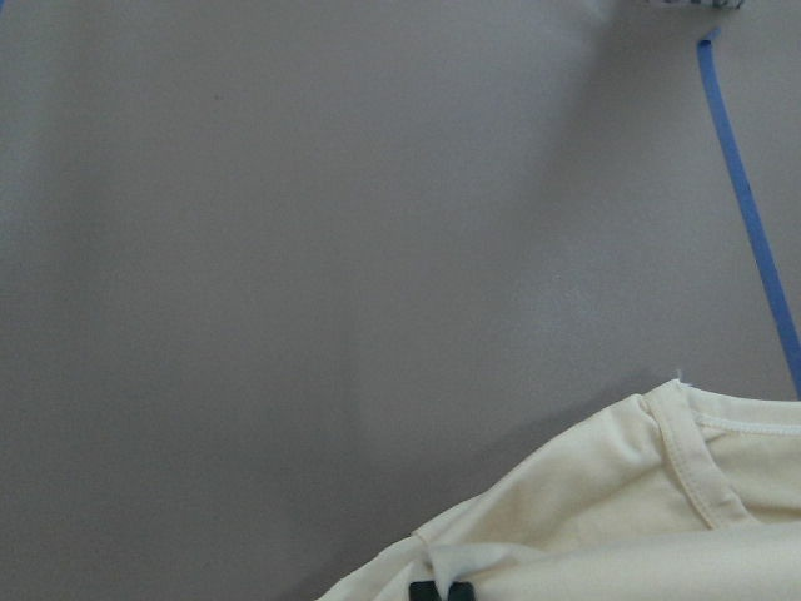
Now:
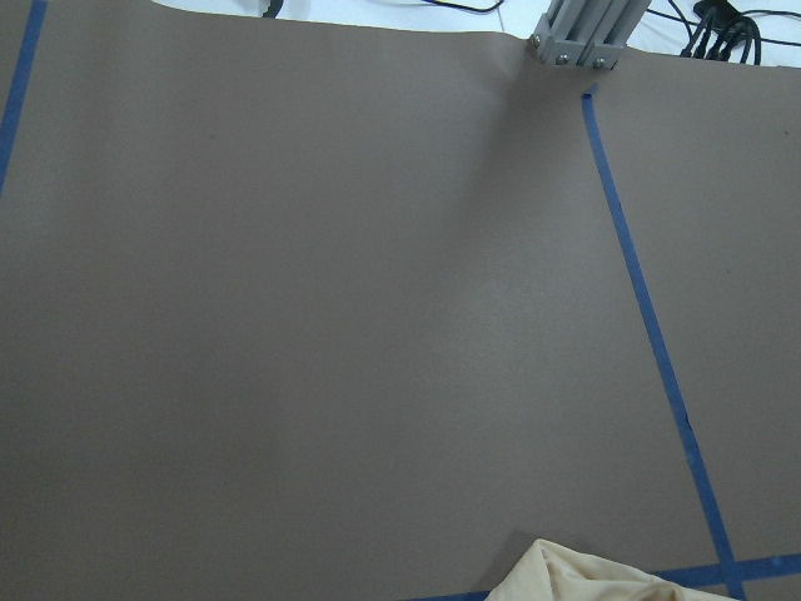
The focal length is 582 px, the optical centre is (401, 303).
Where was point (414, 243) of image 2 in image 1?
[472, 236]
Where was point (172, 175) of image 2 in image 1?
[165, 146]
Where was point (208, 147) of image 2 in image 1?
[213, 109]
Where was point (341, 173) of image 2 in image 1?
[379, 143]
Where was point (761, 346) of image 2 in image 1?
out of view
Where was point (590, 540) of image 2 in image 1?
out of view
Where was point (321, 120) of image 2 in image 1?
[357, 75]
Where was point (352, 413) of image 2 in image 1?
[381, 468]
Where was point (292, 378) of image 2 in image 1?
[303, 417]
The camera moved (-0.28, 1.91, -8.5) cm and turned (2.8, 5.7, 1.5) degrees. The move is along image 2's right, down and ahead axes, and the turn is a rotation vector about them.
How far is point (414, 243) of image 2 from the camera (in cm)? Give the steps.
Same point in image 1: (472, 236)
Lens distortion: small
Without the rotation = (472, 236) rotated by (-2.8, -5.7, -1.5) degrees = (412, 264)
Parallax in y = 264 - 243 = 21 px
Pixels from centre = 264 - 303 = -39 px
Depth = (focal length * move down - pixels from centre * move ahead) / parallax = (582 * 1.91 - (-39) * (-8.5)) / 21 = (1111.62 - 331.5) / 21 = 780.12 / 21 = 37.1 cm
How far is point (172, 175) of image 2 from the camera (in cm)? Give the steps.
Same point in image 1: (165, 146)
Lens distortion: small
Without the rotation = (165, 146) rotated by (-2.8, -5.7, -1.5) degrees = (94, 177)
Parallax in x = 94 - 172 = -78 px
Pixels from centre = 94 - 401 = -307 px
Depth = (focal length * move right - pixels from centre * move ahead) / parallax = (582 * (-0.28) - (-307) * (-8.5)) / (-78) = (-162.96 - 2609.5) / (-78) = -2772.46 / (-78) = 35.5 cm
